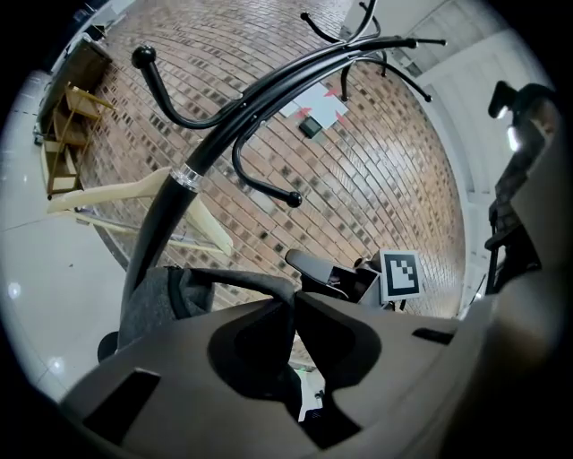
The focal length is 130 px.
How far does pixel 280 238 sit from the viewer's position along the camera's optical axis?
66.8 centimetres

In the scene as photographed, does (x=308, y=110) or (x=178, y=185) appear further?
(x=308, y=110)

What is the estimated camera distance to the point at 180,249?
609 mm

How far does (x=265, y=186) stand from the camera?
17.0 cm

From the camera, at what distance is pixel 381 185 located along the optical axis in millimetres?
677

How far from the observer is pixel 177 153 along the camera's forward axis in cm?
50.8

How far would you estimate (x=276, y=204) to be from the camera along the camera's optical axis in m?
0.630

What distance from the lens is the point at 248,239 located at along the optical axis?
0.649 meters

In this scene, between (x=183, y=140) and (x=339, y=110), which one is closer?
(x=183, y=140)

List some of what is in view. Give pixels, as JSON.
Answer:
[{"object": "dark strap", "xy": [242, 278]}]

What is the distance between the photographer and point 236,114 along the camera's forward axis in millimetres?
138

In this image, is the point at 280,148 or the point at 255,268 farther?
the point at 255,268

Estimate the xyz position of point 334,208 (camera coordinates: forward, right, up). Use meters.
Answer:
(0.670, 0.241, 0.106)

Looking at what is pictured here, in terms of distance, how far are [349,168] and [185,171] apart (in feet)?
2.337

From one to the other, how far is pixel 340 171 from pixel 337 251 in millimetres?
428

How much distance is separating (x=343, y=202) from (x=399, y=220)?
1.531ft

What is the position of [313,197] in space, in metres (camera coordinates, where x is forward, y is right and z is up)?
(0.645, 0.129, 0.154)

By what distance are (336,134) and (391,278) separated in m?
0.720
